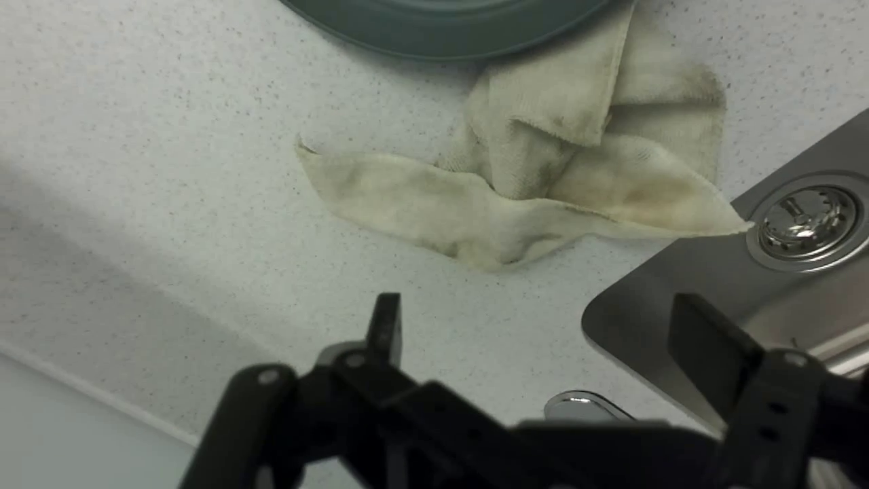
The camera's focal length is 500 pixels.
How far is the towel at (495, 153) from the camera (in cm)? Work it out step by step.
True span ≈ 25.4 cm
Edges: (315, 190), (724, 107)
Span in the image = √((724 - 315)² + (190 - 107)²) = 417 px
Depth = focal length × true span / span in the image = 500 × 25.4 / 417 = 30.5 cm
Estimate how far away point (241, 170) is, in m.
0.349
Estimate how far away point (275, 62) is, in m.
0.301
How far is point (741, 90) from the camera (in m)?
0.274
